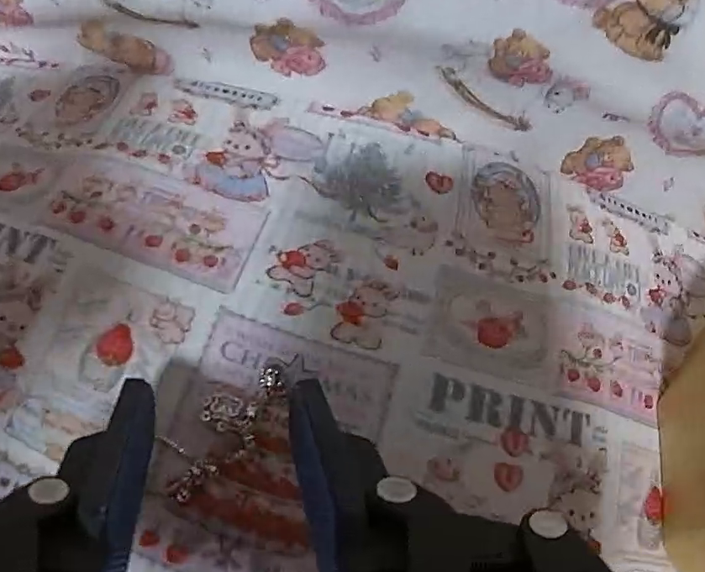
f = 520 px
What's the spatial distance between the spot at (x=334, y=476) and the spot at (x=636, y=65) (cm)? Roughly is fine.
That's roughly 16 cm.
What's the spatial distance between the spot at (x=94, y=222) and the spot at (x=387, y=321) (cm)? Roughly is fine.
That's roughly 10 cm.
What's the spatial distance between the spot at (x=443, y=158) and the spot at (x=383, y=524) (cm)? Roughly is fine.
That's roughly 15 cm.
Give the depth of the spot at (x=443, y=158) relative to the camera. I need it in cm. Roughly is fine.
I'd estimate 19 cm.
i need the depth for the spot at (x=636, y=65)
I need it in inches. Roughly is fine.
It's about 6 in away.
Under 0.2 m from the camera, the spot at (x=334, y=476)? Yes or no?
yes
